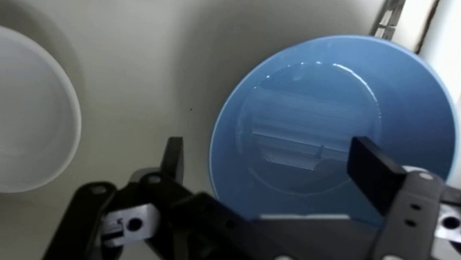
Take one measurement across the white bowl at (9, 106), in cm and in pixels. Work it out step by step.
Actual size ≈ 13.4 cm
Opposite edges: (9, 28), (9, 192)
Size in pixels = 192 - 28 = 164 px
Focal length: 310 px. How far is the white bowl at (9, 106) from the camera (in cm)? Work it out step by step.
Distance = focal length * actual size / size in pixels = 310 * 13.4 / 164 = 25.3 cm
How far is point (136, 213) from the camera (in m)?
0.112
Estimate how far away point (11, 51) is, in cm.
23.9
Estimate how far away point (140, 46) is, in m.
0.254
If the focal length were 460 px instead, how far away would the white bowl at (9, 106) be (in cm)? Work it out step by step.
Distance = focal length * actual size / size in pixels = 460 * 13.4 / 164 = 37.6 cm
